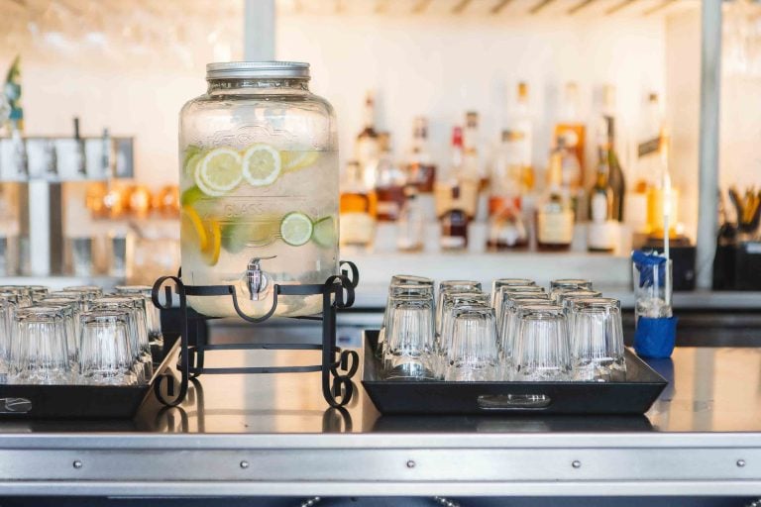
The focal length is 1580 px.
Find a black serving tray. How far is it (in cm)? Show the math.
Pixel: (510, 393)
Endpoints: (365, 387), (659, 393)
Size in pixels = sqrt((659 - 365)^2 + (393 - 387)^2) = 294 px
Actual size ≈ 39.3 cm
Depth = focal length * actual size / size in pixels = 1580 * 39.3 / 294 = 211.2 cm
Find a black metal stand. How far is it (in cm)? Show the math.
Pixel: (197, 350)
Endpoints: (179, 338), (356, 352)
Size in pixels = sqrt((356 - 179)^2 + (352 - 338)^2) = 178 px
Actual size ≈ 24.3 cm
Depth = focal length * actual size / size in pixels = 1580 * 24.3 / 178 = 215.7 cm
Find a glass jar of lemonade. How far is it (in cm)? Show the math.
Pixel: (259, 188)
Endpoints: (257, 315), (259, 61)
Size in pixels = sqrt((259 - 257)^2 + (315 - 61)^2) = 254 px
Actual size ≈ 34.8 cm
Depth = focal length * actual size / size in pixels = 1580 * 34.8 / 254 = 216.5 cm
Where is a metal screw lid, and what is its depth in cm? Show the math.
Pixel: (258, 70)
Endpoints: (206, 70), (308, 69)
Size in pixels = sqrt((308 - 206)^2 + (70 - 69)^2) = 102 px
Actual size ≈ 14.2 cm
Depth = focal length * actual size / size in pixels = 1580 * 14.2 / 102 = 220.0 cm
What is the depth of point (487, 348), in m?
2.16
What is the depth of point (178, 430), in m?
2.06
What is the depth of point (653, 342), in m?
2.64
